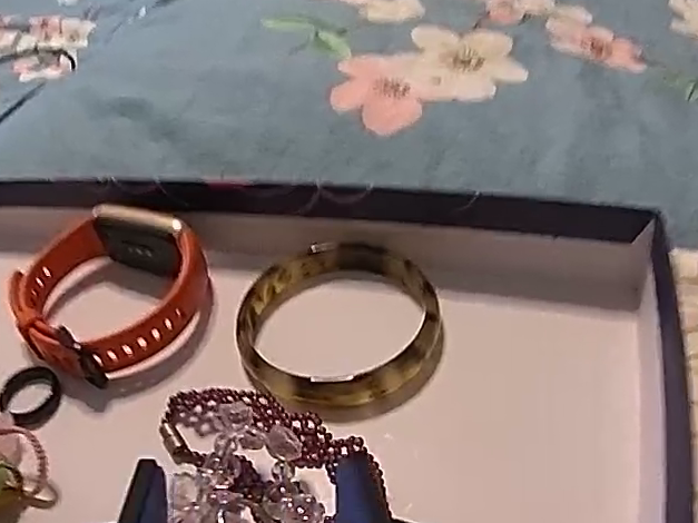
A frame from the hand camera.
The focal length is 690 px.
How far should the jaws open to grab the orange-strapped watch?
6.5 centimetres.
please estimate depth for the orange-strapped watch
23.2 centimetres.
